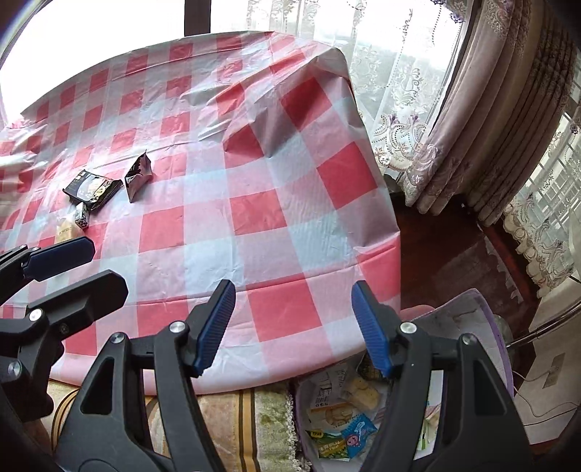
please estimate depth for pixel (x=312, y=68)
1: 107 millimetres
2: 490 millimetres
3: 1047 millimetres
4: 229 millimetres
4
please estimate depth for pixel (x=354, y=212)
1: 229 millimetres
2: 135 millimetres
1
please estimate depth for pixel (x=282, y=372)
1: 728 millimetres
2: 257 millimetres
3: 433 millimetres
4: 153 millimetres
4
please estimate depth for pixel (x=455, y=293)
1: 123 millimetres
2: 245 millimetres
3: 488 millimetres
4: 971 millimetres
4
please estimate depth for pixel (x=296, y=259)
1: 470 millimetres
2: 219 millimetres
2
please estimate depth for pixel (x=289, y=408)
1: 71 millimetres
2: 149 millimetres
2
